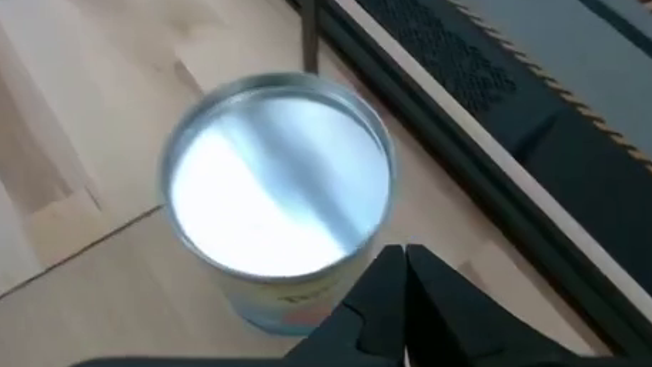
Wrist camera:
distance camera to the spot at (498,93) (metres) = 0.685
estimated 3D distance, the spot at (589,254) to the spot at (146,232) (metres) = 0.244
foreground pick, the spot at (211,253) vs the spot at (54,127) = spot at (211,253)
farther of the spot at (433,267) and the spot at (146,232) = spot at (146,232)
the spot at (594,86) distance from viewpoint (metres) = 1.370
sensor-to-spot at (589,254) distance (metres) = 0.260
